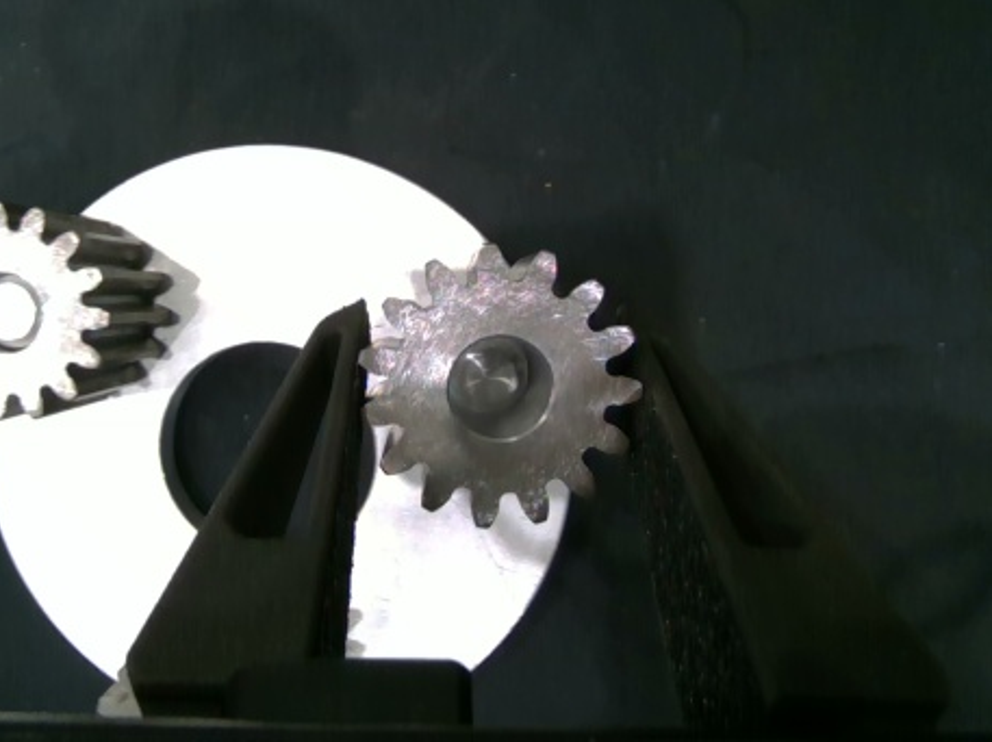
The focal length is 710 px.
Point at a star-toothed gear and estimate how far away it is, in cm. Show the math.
Pixel: (496, 393)
Edge pixels: (490, 245), (511, 492)
Apparent span = sqrt((511 - 490)^2 + (492 - 245)^2) = 248 px
Actual span ≈ 3.6 cm
Distance from the camera = focal length * actual span / apparent span = 710 * 3.6 / 248 = 10.3 cm
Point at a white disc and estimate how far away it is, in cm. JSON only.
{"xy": [307, 233], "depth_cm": 15.7}
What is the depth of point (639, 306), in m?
0.161
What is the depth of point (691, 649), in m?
0.085
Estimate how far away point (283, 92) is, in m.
0.162
